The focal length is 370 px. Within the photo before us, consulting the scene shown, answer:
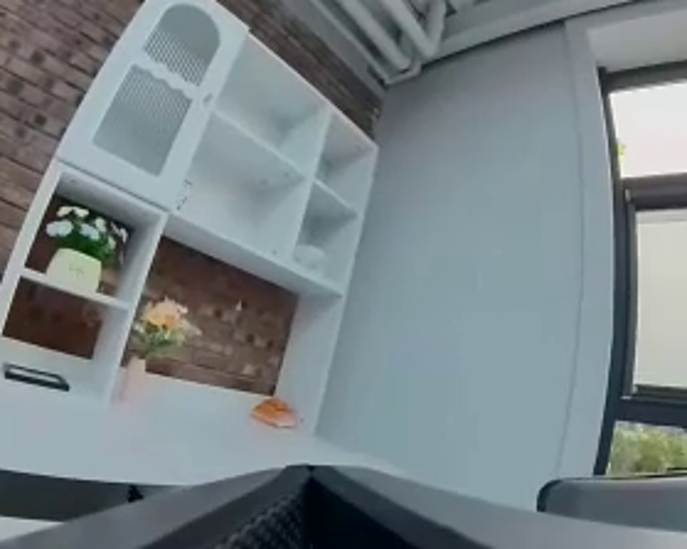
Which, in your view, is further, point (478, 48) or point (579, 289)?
point (478, 48)

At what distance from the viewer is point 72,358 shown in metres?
0.851

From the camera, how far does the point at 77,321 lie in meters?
0.925

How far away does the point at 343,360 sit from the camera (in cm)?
160.2

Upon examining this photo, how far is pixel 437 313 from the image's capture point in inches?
56.41

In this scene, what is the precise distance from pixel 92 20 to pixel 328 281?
3.961 ft

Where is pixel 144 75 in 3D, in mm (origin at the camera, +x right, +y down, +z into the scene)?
(-490, -509, 798)

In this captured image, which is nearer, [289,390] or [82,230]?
[82,230]

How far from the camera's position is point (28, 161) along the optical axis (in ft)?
2.712

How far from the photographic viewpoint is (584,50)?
55.85 inches

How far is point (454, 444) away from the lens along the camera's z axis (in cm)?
120.2

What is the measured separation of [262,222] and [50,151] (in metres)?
0.720

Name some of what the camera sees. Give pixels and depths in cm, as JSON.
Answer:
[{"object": "desk", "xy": [141, 441], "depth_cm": 60.9}]

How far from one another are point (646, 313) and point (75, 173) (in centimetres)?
191.0

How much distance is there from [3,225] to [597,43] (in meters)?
2.469

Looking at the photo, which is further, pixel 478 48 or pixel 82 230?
pixel 478 48

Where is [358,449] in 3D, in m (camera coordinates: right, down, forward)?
(0.066, 0.699, 1.401)

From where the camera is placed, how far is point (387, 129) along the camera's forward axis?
6.616 ft
